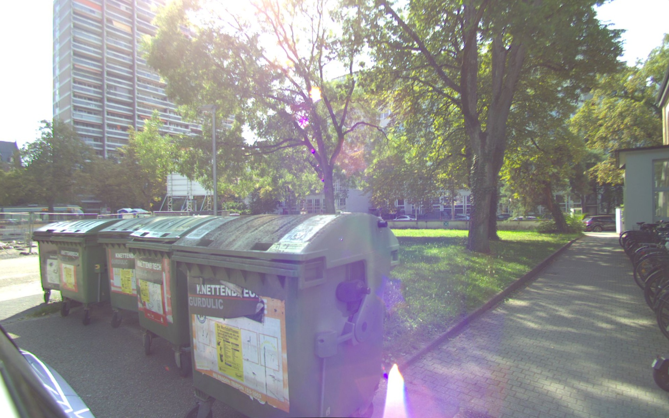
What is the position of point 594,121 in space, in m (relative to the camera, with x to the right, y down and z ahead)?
(23.20, -7.38, 30.46)

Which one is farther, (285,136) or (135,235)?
(285,136)

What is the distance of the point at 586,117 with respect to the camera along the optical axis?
31.2m

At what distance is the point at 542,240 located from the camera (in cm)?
1537

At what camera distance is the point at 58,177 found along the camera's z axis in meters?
40.4

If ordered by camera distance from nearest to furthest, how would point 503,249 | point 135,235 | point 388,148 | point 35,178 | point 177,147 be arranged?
point 135,235
point 503,249
point 177,147
point 388,148
point 35,178

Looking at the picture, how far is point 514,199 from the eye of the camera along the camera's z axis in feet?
71.0

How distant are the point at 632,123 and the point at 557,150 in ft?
55.1

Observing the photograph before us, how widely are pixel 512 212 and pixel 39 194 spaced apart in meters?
49.1

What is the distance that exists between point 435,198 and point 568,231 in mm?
10639

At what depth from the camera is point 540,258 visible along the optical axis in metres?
9.51

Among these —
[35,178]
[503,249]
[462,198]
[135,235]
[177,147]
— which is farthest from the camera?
[462,198]

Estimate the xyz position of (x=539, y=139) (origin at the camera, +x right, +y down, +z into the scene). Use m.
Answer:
(10.61, -3.33, 17.58)

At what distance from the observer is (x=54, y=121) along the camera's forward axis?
4151 centimetres

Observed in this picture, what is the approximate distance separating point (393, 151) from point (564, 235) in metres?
10.8

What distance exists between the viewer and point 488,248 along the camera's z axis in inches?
399

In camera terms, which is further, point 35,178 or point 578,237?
point 35,178

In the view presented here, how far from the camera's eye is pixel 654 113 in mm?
30181

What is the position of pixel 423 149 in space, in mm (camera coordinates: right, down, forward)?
(4835, -2901, 17748)

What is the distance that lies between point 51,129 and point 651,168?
51.4 metres

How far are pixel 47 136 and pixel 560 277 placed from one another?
49443 mm

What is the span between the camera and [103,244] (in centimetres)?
479

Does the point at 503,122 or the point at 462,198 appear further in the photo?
the point at 462,198
